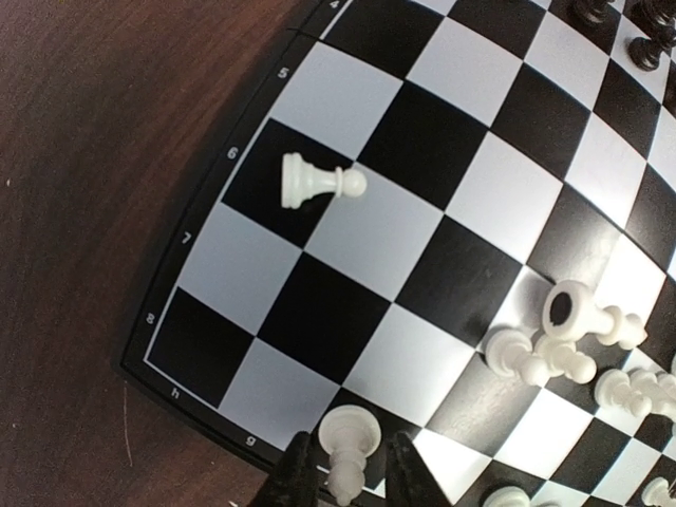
<question>Is the gripper lined up with the board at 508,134 to within 4.8 centimeters? Write 1 for yes and 0 for no.</question>
<answer>0</answer>
<question>Estimate the distance between the camera and the board. (in centimeters) Leave out the unit.</question>
<answer>10.3</answer>
<question>What's the sideways correction so the jaws line up with the white pawn at 303,182? (in centimeters) Leave out the unit. Use signs: + is right.</question>
<answer>-1.4</answer>
<question>Does reaching the tiny turned white chessmen at 571,314 mean moving the hand left or right?</question>
<answer>right</answer>
<question>Relative to my fingertips, how far to the side is the black chessmen at 597,13? (in centimeters) Leave out the unit. Positive means right.</question>
<answer>+9.6</answer>
<question>Along the gripper's pointing direction, how far is the fingertip plane from the tiny turned white chessmen at 571,314? (in centimeters) Leave out the unit.</question>
<answer>1.3</answer>
<question>In the camera on the hand, the tiny turned white chessmen at 571,314 is how much up or down from the gripper center line? (in centimeters) Leave out the unit. Use signs: + is up.</question>
<answer>+3.6</answer>
